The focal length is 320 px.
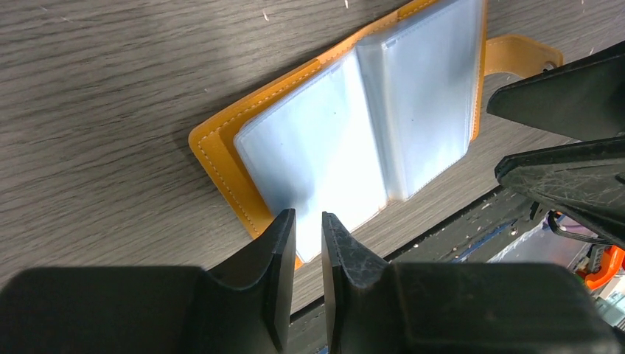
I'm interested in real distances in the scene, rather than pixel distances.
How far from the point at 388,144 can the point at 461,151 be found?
2.64 inches

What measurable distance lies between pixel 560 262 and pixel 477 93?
1.959ft

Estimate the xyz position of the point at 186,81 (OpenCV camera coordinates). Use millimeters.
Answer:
(-43, -32, 107)

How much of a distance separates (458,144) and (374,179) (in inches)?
2.42

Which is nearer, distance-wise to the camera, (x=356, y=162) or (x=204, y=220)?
(x=204, y=220)

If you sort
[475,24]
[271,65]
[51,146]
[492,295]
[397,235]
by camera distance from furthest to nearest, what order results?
[397,235] → [475,24] → [271,65] → [51,146] → [492,295]

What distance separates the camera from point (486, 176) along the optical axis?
10.31 inches

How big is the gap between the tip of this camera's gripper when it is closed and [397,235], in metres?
0.107

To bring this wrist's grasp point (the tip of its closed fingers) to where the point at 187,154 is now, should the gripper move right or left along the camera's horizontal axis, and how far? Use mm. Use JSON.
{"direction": "left", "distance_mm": 44}

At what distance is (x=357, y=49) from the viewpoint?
0.129 meters

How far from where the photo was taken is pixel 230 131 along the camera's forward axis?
11.7cm

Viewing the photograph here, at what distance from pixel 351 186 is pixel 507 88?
0.289ft

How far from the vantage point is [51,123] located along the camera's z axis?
3.65 inches

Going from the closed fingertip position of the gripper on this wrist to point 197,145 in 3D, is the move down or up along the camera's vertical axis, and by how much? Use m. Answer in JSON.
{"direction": "up", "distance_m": 0.030}

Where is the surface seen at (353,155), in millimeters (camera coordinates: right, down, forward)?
(20, -11, 154)

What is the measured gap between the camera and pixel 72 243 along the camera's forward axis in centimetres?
11.2

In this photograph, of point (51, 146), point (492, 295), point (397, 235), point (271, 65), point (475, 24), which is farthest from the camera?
point (397, 235)

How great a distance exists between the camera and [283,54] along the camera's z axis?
4.73 inches

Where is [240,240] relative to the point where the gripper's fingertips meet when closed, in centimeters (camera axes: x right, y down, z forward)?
(-3.1, 1.2, 0.4)

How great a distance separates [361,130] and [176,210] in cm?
8.8

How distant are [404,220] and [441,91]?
3.96 inches

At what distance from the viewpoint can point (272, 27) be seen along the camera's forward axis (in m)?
0.113

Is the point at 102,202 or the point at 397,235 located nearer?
the point at 102,202

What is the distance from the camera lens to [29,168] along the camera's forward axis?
0.095 m

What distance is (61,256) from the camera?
112mm

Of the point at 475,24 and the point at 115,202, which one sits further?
the point at 475,24

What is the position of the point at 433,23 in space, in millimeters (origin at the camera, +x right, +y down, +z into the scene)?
(52, -66, 135)
